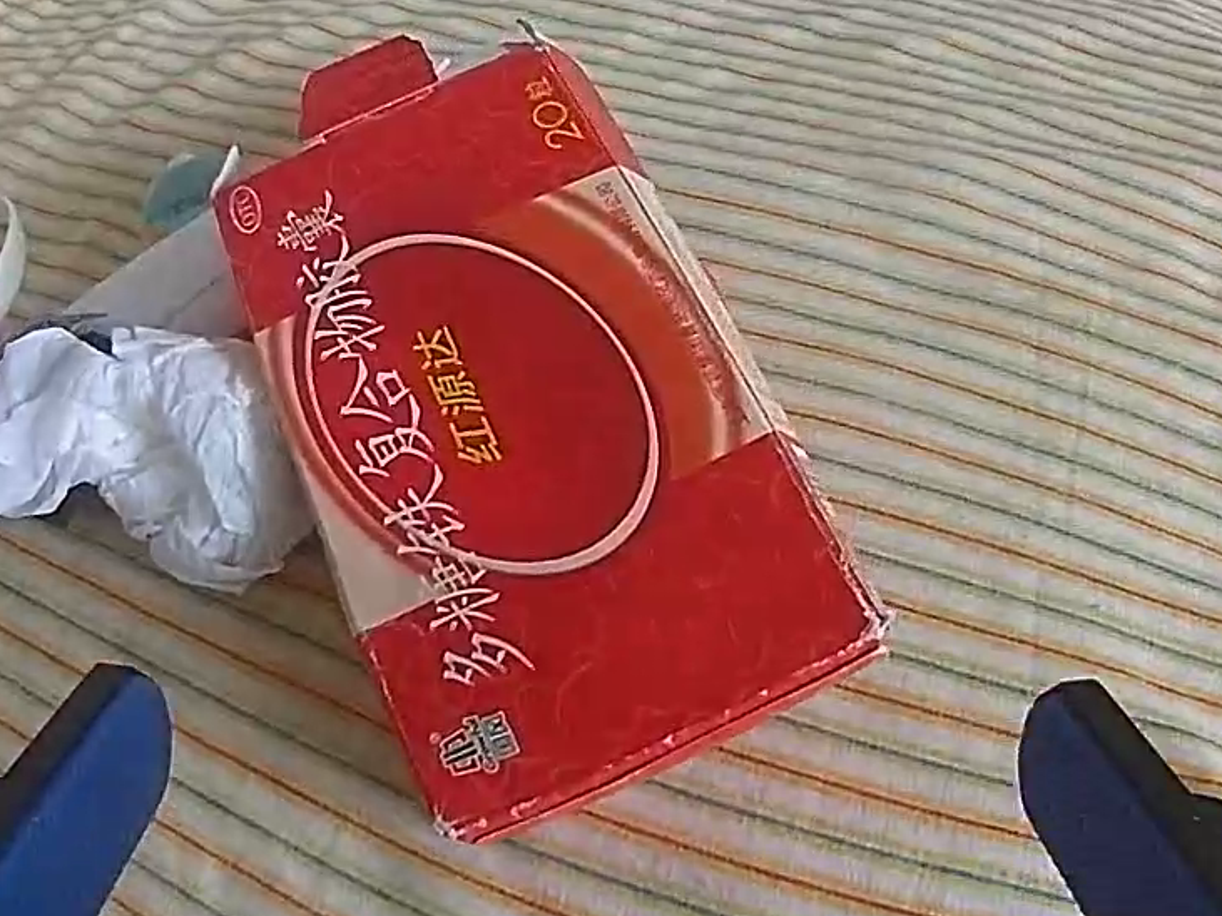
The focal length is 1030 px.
Taking x to grow rightward, would the offset dx = x_object - x_centre for the tissue at (x=164, y=423) be negative or positive?
(a) negative
(b) positive
a

Suppose the robot wants the tissue at (x=164, y=423) dead centre in its view. Should it rotate the camera left or right?
(a) left
(b) right
a

